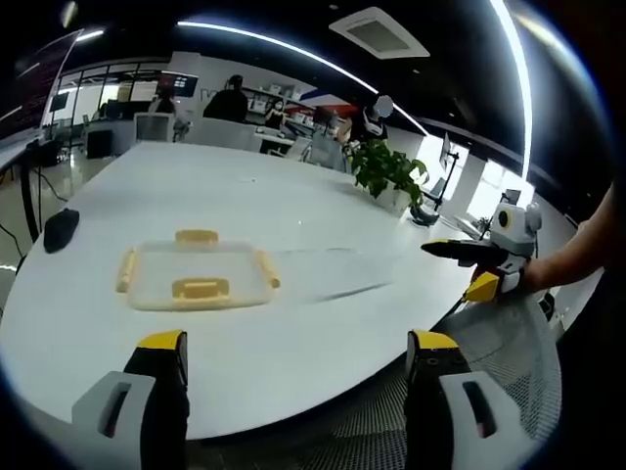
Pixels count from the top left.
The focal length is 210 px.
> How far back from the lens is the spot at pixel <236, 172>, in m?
0.65 m
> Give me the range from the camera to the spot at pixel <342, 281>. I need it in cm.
32 cm
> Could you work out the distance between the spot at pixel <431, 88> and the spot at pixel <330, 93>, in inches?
118 in
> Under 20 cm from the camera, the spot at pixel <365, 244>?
No
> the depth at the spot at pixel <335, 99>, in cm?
502 cm
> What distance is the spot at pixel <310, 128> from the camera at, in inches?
176 in
